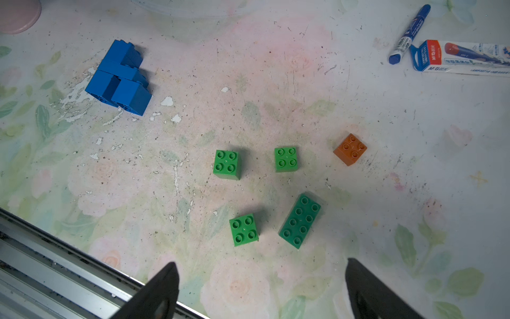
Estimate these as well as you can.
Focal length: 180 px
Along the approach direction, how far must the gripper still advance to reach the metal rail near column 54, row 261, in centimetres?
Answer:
11.0 centimetres
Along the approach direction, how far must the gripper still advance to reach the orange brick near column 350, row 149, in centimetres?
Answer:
18.2 centimetres
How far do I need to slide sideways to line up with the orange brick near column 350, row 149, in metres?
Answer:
0.133 metres to the right
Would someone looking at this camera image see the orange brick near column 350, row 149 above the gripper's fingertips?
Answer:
yes
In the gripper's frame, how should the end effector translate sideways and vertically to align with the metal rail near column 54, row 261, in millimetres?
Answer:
299 millimetres to the left / 148 millimetres down
